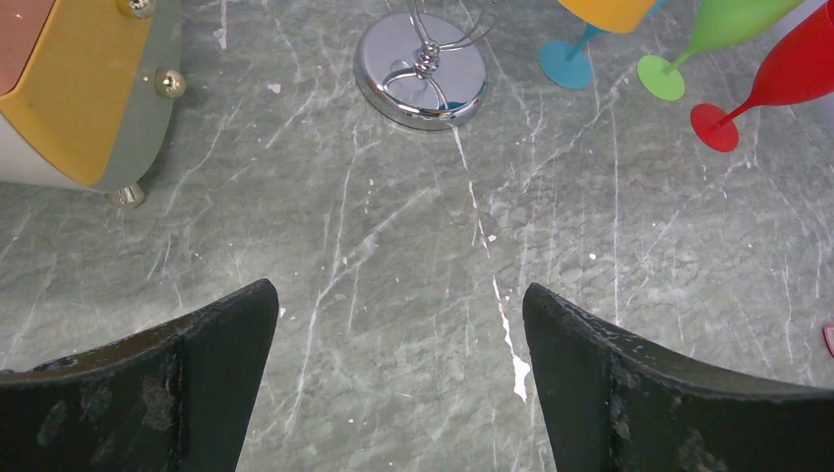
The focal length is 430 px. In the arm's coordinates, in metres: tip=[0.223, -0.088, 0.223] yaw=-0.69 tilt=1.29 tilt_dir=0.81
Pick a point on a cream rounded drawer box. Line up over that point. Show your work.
Cream rounded drawer box: pixel (90, 79)
Spot straight below the gripper: (339, 359)
Gap right in the picture ≈ -0.161 m
Gap up in the picture ≈ 0.129 m
Picture right, in the arm's axes = (cos(yaw), sin(yaw)) = (cos(-0.69), sin(-0.69)) = (0.771, -0.637)
Picture up, in the arm's axes = (-sin(yaw), cos(yaw)) = (0.637, 0.771)
Move = gap right * picture right + gap up * picture up = -0.161 * (0.771, -0.637) + 0.129 * (0.637, 0.771) = (-0.042, 0.202) m
Target = tip + move = (0.223, -0.088) + (-0.042, 0.202) = (0.181, 0.114) m
Distance to move = sqrt((-0.042)^2 + 0.202^2) = 0.206 m
Lined up to begin with (within 0.02 m)? 0.206 >= 0.02, so no
